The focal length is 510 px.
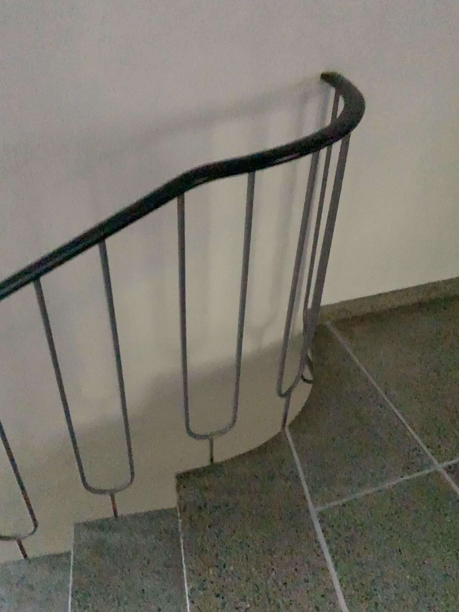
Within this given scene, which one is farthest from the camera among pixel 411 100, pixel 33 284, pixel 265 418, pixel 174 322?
pixel 265 418

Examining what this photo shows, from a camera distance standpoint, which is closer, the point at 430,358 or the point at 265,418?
the point at 430,358

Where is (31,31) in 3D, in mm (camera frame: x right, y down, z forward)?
(-437, -594, 1129)

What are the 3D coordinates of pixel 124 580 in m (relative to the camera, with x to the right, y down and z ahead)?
(-0.28, 0.77, 1.39)

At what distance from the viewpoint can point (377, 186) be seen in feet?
5.63

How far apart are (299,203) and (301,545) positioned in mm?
998

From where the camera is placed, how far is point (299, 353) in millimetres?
1824

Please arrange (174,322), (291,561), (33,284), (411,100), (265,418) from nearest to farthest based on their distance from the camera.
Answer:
(33,284), (291,561), (411,100), (174,322), (265,418)

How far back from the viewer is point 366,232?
182 centimetres

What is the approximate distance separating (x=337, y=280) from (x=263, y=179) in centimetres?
54

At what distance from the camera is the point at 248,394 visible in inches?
85.0

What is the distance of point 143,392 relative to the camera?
193 cm

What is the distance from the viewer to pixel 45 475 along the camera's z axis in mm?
2025

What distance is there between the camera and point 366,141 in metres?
1.60

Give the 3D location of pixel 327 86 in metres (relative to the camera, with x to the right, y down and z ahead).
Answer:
(0.27, -0.58, 1.38)

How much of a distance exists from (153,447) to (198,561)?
0.90 m

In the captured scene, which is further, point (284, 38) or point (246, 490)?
point (246, 490)

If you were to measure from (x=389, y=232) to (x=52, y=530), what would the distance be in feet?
6.13

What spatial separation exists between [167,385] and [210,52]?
3.89 ft

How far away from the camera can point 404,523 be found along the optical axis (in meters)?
1.36

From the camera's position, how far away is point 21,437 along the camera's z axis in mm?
1868

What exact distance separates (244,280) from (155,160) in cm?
46

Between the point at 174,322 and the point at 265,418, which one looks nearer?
the point at 174,322
